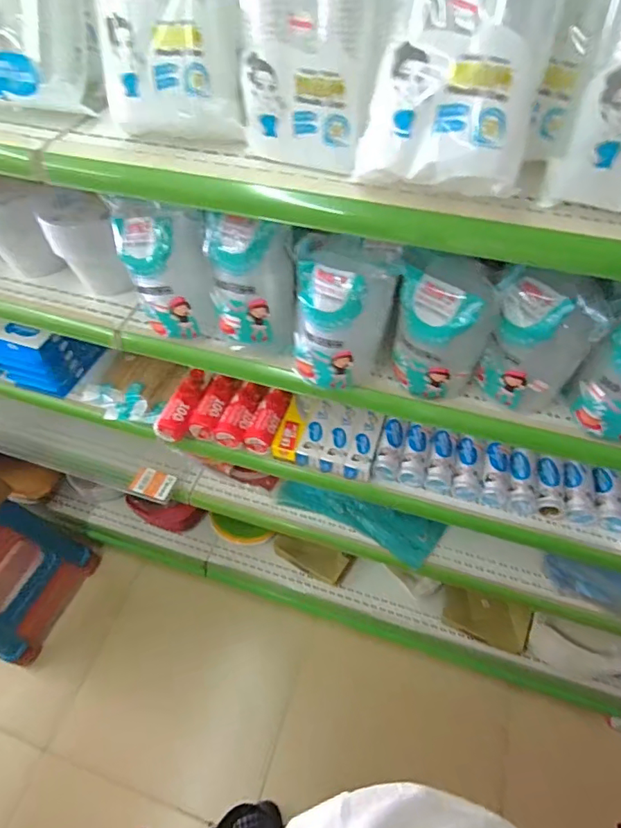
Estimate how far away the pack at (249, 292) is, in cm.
68.1
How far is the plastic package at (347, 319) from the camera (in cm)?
63.8
